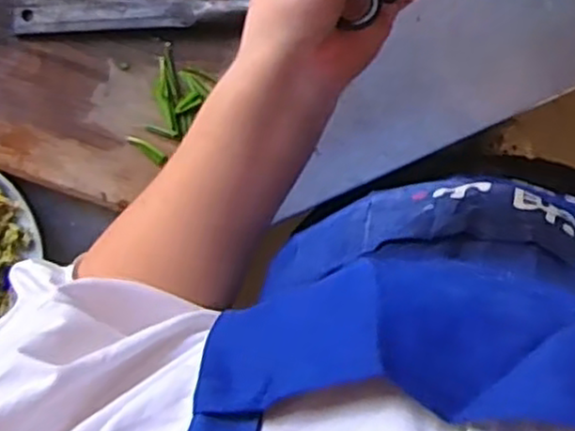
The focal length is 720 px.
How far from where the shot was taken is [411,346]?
25.8cm

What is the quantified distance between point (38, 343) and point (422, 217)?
30.0 centimetres

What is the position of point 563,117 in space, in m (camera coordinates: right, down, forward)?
(0.514, -0.186, 1.326)

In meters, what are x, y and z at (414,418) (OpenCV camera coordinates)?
(0.043, 0.066, 0.249)

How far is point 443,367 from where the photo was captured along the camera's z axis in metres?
0.26

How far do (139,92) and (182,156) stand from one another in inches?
11.04

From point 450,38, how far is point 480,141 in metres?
0.73

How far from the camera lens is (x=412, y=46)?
0.61 metres

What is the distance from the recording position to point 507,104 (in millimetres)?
624

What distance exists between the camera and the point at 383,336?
0.26 m

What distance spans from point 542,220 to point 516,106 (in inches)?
5.66

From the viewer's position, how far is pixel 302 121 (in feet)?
1.20

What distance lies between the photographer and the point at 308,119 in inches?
14.50

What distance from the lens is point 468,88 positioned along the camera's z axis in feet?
2.03

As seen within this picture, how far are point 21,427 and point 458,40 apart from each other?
474mm

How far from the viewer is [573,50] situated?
0.62m

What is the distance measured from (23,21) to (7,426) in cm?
45.8

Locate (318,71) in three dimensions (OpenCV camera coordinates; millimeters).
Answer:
(15, -72, 351)
